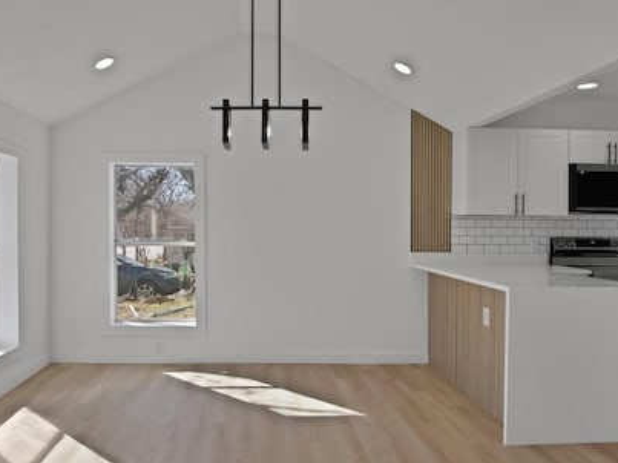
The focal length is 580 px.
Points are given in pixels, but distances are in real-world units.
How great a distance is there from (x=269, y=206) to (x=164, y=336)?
1545 millimetres

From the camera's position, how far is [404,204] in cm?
555

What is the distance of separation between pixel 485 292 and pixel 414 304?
1454 mm

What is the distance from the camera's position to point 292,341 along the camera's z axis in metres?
5.42

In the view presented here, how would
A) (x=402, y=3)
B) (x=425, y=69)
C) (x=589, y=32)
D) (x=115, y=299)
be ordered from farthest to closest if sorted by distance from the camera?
(x=115, y=299) → (x=425, y=69) → (x=402, y=3) → (x=589, y=32)

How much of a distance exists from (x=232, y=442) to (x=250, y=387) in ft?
3.89

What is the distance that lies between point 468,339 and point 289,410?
4.80 ft

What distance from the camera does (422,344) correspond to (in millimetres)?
5557

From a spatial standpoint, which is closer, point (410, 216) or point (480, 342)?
point (480, 342)

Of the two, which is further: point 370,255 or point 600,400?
point 370,255

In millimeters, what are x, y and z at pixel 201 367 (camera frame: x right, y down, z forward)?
(-971, 1225, 5189)

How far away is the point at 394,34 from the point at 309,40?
1201 millimetres

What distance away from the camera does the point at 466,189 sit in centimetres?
525

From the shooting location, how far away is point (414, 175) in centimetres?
555

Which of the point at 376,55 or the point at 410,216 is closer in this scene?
the point at 376,55

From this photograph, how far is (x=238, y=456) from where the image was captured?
3191 millimetres

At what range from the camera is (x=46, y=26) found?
11.3 feet

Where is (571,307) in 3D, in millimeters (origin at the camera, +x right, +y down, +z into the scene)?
(1546, 452, 3598)

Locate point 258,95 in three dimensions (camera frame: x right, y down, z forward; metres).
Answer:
(-0.48, -1.27, 5.47)

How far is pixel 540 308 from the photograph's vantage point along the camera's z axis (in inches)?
141

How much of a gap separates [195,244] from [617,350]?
3396 millimetres

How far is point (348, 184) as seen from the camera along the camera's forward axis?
5.49 metres

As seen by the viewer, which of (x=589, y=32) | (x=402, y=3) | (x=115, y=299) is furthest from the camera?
(x=115, y=299)
